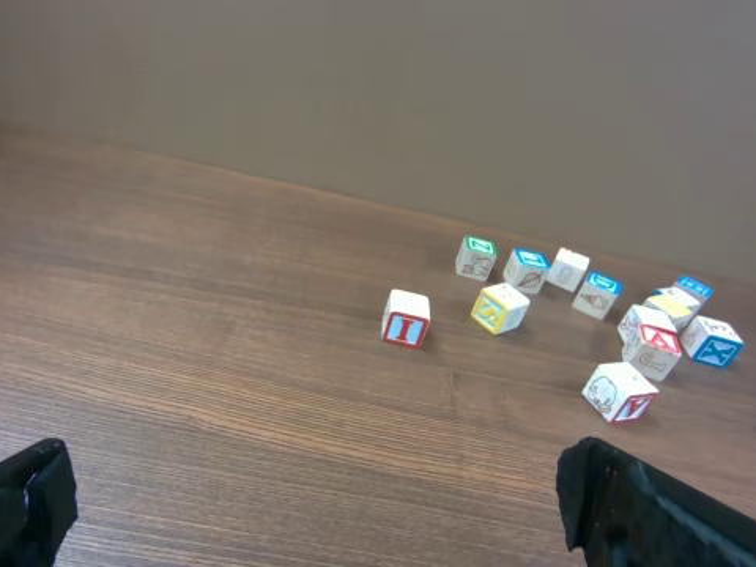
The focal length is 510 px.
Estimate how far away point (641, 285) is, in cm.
56.2
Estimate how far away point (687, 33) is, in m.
0.491
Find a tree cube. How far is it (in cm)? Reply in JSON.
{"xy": [619, 392], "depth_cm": 35.3}
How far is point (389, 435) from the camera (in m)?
0.316
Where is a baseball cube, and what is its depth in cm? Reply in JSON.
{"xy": [498, 312], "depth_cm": 42.4}
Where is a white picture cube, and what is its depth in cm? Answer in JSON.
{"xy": [711, 339], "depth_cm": 44.2}
